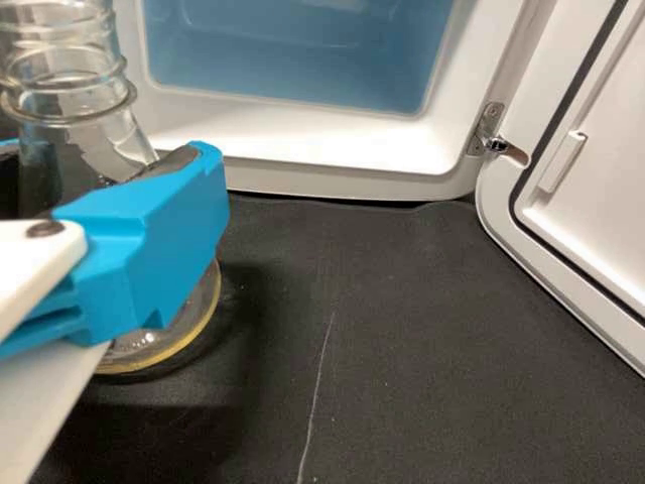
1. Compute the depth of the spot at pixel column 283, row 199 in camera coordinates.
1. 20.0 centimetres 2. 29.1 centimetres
2
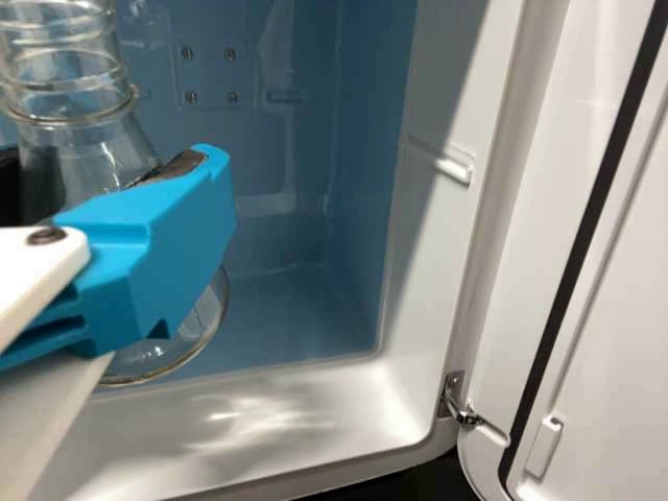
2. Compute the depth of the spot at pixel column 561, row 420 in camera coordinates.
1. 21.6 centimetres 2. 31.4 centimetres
1
